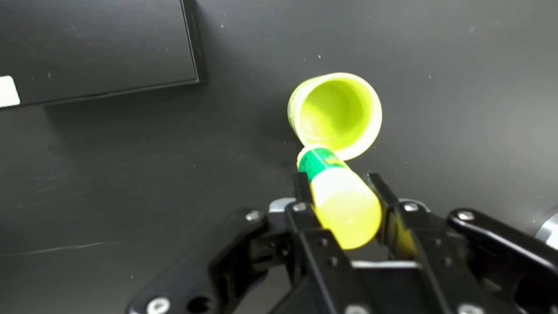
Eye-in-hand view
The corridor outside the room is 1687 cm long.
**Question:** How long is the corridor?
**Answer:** The corridor is 1687 cm long.

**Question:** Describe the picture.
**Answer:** A black gripper holds a yellow and green tube beside a yellow-green cup on a dark surface, with a black box nearby.

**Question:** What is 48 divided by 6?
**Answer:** It's 8

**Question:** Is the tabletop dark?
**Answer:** Yes, the tabletop is dark.

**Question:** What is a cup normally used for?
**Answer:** Holding drinks

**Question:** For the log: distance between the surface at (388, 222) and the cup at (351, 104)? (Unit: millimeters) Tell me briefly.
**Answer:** It's about 273 mm.

